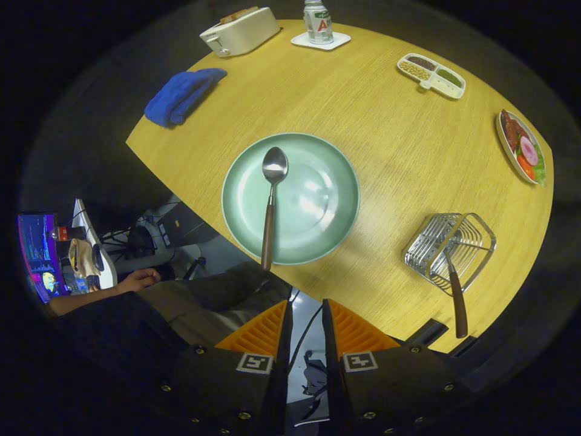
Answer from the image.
Taking depth into account, what's the distance between the spot at 295,195 and the desk at 378,127? No need to be exact. Tell me briefly.
Answer: It comes to 19 centimetres.
At which pixel can you see a plate, and how far away, in centimeters?
Answer: 329,223, 28 centimetres
Locate a spoon and estimate the distance from the camera (centimeters).
Answer: 270,206, 29 centimetres
